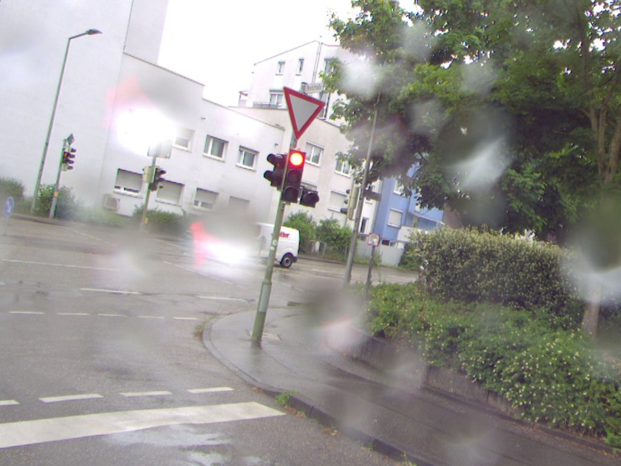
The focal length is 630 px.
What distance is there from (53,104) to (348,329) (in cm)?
2873

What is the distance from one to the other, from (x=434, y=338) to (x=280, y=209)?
3766 cm

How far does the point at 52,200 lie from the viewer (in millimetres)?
32409

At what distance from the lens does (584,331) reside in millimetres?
7430

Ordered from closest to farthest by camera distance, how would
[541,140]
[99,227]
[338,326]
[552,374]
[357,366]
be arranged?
[552,374] → [541,140] → [357,366] → [338,326] → [99,227]

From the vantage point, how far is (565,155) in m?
9.44

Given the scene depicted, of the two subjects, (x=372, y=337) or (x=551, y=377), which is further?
(x=372, y=337)

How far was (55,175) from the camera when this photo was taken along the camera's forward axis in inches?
1376

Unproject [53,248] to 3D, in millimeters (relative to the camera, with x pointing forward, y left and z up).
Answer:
(21466, 7888, -515)

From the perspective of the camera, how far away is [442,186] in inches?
571

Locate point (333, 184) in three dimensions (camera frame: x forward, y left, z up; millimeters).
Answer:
(48505, -1841, 3530)

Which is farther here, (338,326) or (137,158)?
(137,158)

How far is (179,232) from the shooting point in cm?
3660

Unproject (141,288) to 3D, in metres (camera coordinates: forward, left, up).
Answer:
(16.75, 4.13, -1.37)

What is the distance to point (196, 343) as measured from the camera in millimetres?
10117

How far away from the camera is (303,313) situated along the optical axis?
53.3 ft

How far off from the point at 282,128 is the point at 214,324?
3543 cm

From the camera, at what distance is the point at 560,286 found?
863 centimetres

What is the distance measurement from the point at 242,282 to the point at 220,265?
461 cm

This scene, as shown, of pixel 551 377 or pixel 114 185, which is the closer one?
pixel 551 377

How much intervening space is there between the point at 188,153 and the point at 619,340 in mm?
35491

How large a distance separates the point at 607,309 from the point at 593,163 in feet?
7.05

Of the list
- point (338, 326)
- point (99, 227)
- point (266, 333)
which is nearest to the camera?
point (338, 326)
